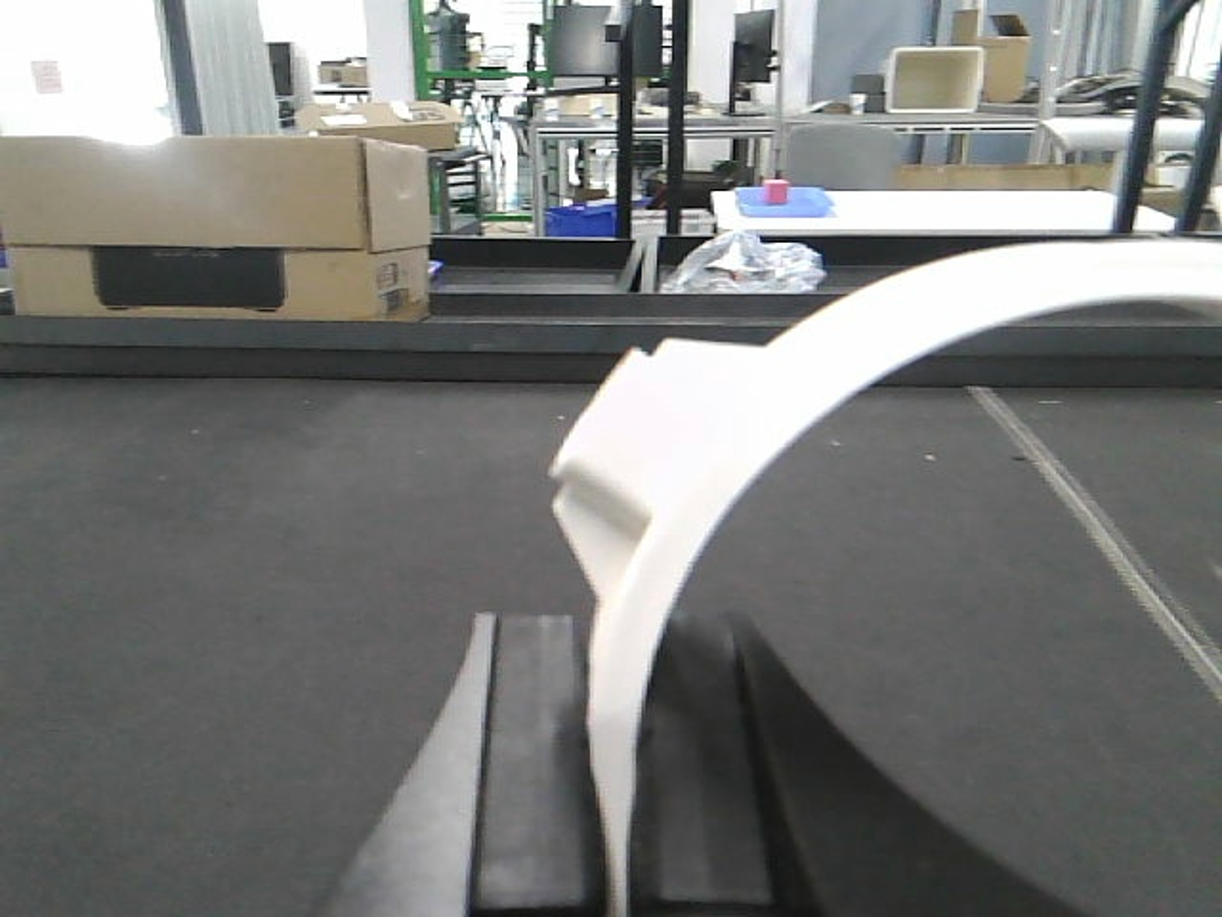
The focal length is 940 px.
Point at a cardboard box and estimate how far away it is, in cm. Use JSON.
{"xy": [218, 228], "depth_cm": 111.7}
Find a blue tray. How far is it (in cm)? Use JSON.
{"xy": [808, 201], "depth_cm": 225.4}
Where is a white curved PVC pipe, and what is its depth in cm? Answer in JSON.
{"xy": [684, 425], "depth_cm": 9.3}
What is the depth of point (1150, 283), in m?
0.094
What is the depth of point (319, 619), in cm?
69.2
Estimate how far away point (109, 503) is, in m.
0.868
